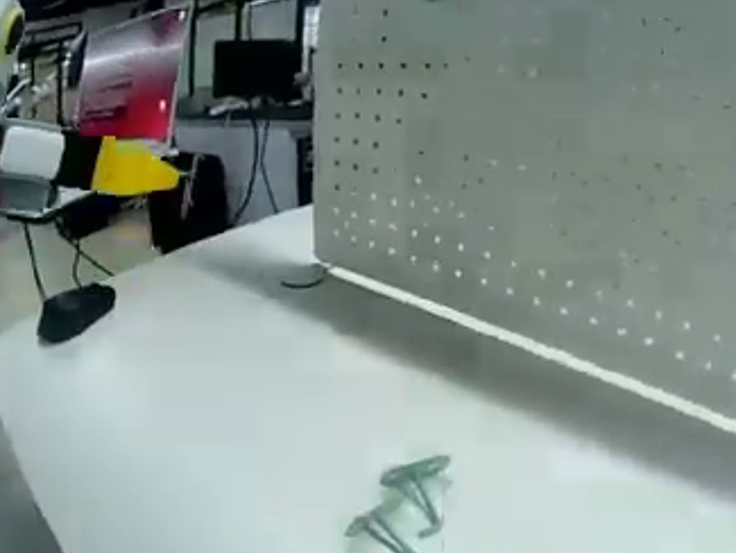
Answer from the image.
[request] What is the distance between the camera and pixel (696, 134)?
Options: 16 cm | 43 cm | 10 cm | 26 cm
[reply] 26 cm
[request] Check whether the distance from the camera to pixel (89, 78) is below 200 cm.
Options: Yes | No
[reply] Yes
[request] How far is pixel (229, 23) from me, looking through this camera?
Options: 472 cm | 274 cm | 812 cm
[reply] 472 cm
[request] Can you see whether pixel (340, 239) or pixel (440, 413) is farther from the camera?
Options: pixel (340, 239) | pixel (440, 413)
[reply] pixel (340, 239)
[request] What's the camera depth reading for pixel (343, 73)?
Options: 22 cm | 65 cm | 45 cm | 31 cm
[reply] 45 cm
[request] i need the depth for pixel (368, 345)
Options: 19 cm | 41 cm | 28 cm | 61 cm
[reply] 41 cm
